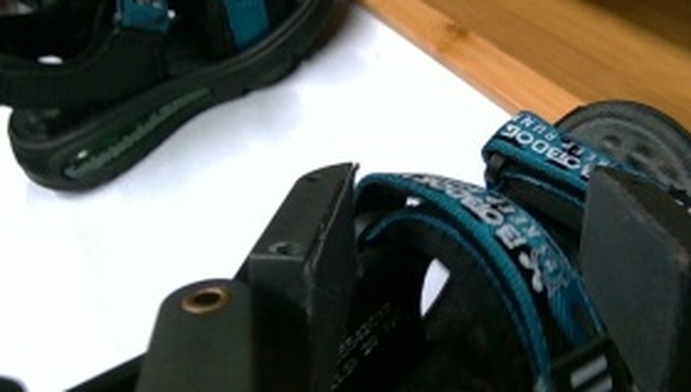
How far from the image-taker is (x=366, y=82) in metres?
0.271

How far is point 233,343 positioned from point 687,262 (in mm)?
55

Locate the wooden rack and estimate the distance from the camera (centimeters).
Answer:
(583,6), 24.4 centimeters

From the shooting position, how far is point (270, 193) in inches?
9.82

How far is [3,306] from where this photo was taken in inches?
10.57

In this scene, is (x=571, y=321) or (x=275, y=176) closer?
(x=571, y=321)

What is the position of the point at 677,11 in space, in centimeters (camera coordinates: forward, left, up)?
(22.3, -15.1, 8.4)

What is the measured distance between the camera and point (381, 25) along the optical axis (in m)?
0.295

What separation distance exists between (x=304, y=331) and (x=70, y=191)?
26.9cm

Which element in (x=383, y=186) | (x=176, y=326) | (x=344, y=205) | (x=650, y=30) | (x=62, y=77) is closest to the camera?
(x=176, y=326)

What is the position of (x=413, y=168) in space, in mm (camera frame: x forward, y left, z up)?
(228, -29, 12)

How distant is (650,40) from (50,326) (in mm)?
289

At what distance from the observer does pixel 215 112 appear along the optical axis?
0.984 ft

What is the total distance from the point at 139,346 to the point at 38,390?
44mm

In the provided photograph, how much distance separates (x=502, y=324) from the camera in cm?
9.6

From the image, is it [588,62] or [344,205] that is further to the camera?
[588,62]

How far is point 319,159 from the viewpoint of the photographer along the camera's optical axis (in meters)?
0.252

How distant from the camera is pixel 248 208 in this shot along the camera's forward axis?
9.81 inches
